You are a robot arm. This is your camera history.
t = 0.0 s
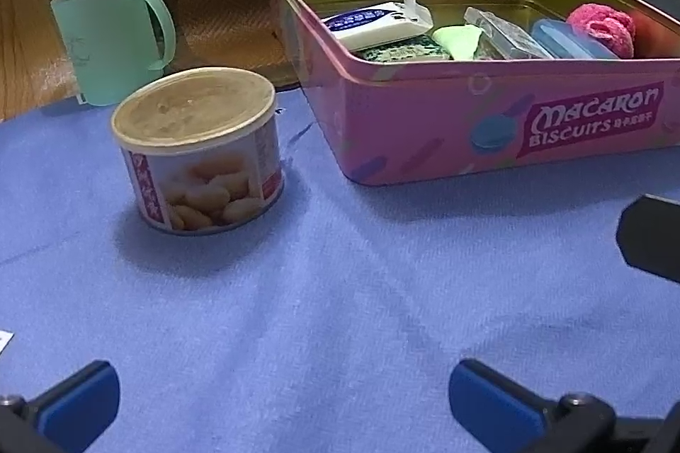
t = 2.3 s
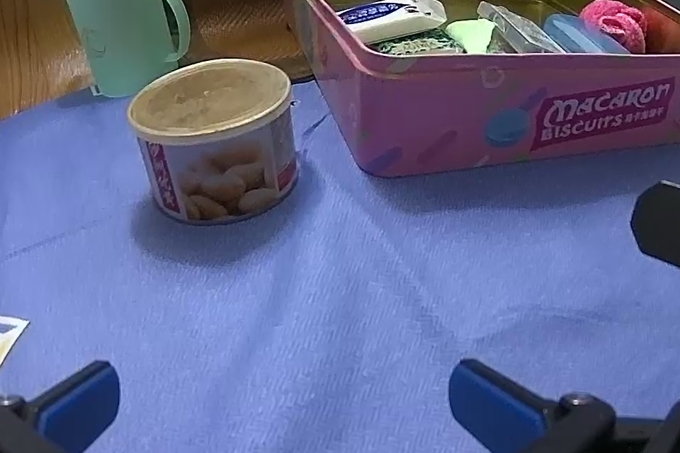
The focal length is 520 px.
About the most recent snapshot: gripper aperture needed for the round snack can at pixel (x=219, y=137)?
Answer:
Roughly 7.3 centimeters.
